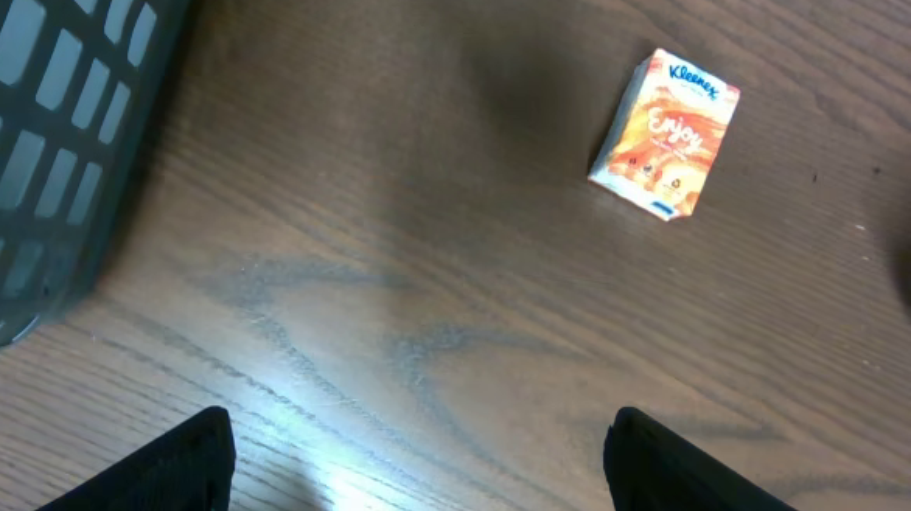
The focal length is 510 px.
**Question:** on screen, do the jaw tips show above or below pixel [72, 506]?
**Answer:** above

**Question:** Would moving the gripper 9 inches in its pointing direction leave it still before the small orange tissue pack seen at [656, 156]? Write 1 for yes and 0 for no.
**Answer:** 0

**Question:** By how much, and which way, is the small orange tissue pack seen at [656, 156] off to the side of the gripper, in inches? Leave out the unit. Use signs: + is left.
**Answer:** -4.6

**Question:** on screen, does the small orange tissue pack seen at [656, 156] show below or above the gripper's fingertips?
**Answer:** above

